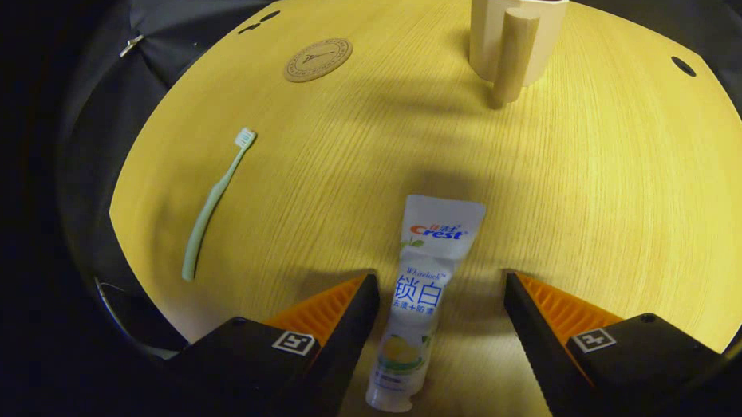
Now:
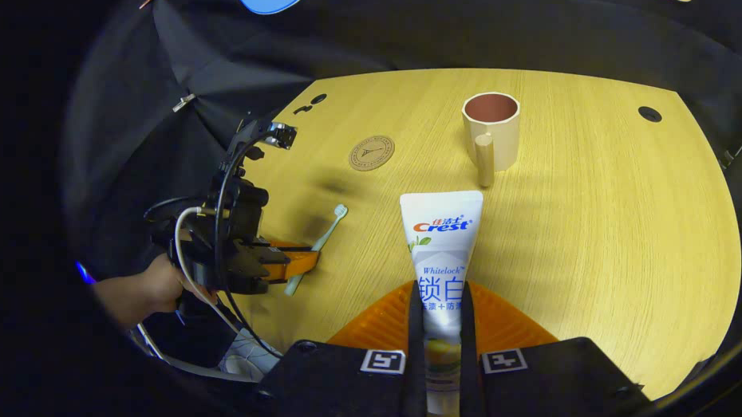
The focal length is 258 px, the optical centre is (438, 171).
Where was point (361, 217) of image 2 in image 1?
[286, 150]
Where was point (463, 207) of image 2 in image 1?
moved
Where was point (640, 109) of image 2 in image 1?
[673, 59]
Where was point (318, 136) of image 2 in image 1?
[257, 51]
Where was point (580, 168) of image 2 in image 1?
[628, 103]
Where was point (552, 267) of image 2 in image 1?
[614, 249]
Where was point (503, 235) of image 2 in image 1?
[536, 190]
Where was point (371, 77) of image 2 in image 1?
out of view
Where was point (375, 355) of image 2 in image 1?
on the gripper
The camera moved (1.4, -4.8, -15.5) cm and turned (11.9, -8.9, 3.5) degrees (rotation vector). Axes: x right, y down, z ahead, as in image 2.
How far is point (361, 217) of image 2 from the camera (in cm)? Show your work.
Same point in image 1: (286, 150)
Lens distortion: too large to triangulate
Estimated depth ≈ 37.1 cm
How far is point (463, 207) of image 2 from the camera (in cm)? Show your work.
Same point in image 1: it moved, so can't triangulate
Estimated depth ≈ 14.8 cm
